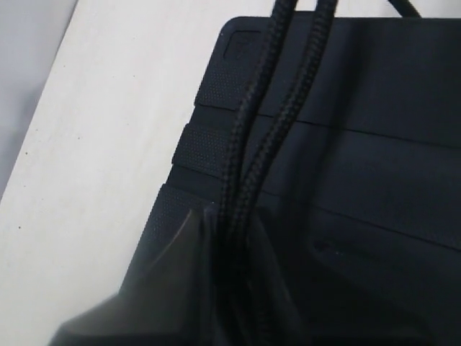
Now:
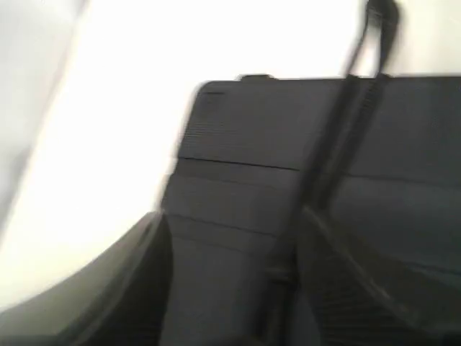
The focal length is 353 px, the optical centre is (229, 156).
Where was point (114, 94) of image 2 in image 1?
[134, 36]
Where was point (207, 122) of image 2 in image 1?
[234, 66]
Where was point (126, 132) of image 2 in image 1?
[142, 78]
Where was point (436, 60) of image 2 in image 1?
out of view
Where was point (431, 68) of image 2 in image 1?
out of view
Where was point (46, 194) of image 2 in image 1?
[54, 138]
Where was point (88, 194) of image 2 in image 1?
[97, 142]
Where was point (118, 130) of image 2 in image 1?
[134, 76]
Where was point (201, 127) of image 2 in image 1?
[227, 71]
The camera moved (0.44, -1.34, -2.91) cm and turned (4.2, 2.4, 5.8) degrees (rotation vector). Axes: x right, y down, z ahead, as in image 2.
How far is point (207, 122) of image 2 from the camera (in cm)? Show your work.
Match in image 1: (234, 66)
Lens distortion: small
Corrected for the turn = (234, 66) rotated by (-4.2, -2.4, -5.8) degrees = (212, 94)
Parallax in y = 94 - 122 = -28 px
Pixels from centre = 94 - 156 = -62 px
Depth = (focal length · move down - pixels from centre · move ahead) / parallax = (353 · (-1.34) - (-62) · (-2.91)) / (-28) = (-473.02 - 180.42) / (-28) = -653.44 / (-28) = 23.3 cm
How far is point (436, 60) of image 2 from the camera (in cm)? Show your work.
Match in image 1: out of view, so can't triangulate
Depth ≈ 23.7 cm
